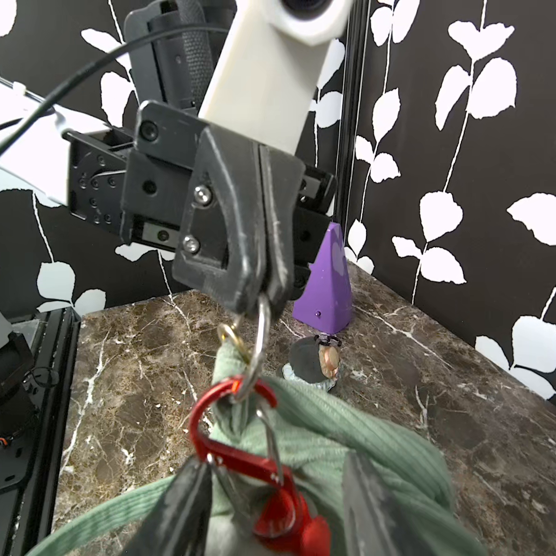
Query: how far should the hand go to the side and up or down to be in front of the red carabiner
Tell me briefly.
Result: Just 0.3 in right and 0.5 in down.
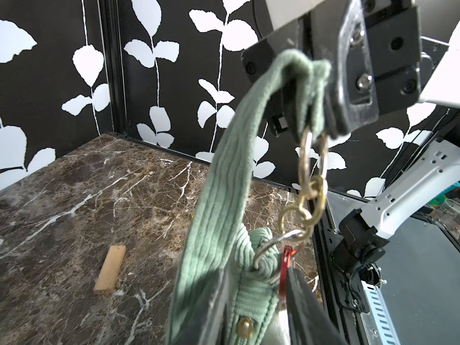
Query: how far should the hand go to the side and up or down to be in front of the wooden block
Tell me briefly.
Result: Just 9.8 in left and 8.4 in down.
